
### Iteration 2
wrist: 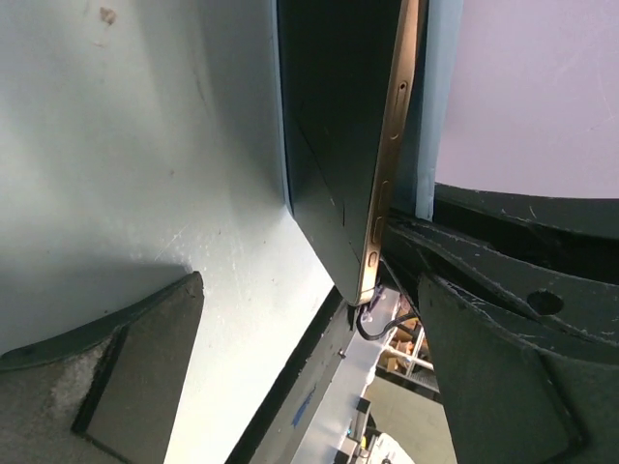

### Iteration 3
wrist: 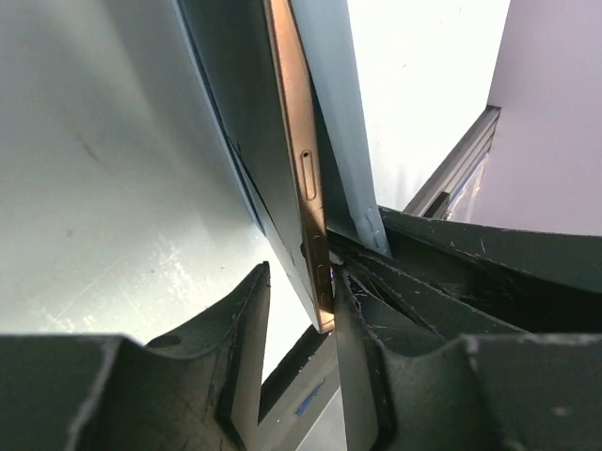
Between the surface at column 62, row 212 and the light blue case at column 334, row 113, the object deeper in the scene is the surface at column 62, row 212.
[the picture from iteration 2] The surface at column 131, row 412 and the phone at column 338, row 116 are 10 cm apart.
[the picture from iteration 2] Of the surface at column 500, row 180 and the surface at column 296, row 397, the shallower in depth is the surface at column 296, row 397.
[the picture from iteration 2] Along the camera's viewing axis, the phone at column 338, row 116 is 12 cm out.
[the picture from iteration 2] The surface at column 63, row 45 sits 8 cm from the camera.
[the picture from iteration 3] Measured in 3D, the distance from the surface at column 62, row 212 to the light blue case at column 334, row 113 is 10 cm.
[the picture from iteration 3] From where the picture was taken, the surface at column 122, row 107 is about 12 cm away.
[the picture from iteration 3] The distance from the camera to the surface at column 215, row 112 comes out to 16 cm.
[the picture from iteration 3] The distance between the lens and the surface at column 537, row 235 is 11 cm.
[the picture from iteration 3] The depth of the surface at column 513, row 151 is 63 cm.
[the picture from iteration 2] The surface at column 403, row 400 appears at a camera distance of 451 cm.
